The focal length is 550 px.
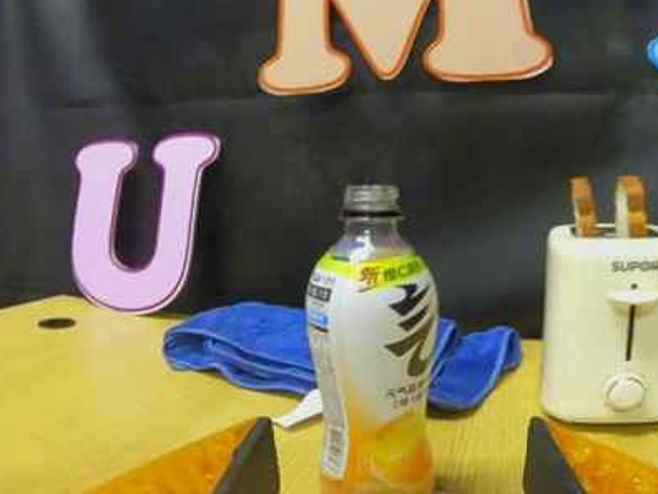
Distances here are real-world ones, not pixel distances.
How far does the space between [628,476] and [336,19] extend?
2.202 feet

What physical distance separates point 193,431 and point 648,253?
14.89 inches

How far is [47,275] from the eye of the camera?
2.735ft

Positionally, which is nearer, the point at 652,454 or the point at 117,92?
the point at 652,454

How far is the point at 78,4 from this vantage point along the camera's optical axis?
2.510ft

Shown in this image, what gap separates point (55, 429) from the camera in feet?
1.28

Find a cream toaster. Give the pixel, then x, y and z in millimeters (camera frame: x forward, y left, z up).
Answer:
[623,321], at (335, -206, -65)

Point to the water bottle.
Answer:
[371, 365]

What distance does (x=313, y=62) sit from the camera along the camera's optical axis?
0.65 metres

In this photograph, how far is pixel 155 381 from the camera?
1.687 feet

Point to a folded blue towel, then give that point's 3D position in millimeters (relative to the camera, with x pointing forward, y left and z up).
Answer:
[283,346], at (542, 49, -116)

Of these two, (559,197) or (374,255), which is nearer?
(374,255)

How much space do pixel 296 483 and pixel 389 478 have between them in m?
0.11

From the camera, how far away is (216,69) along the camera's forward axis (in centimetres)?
70.0

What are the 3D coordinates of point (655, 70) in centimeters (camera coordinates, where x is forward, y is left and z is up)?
(49.4, -36.7, 22.6)

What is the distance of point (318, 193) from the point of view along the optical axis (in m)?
0.69

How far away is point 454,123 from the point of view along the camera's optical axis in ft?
1.98

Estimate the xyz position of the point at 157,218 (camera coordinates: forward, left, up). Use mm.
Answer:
(769, 258, 43)

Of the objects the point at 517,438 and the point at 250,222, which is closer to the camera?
the point at 517,438

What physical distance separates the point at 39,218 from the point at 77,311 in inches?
7.48
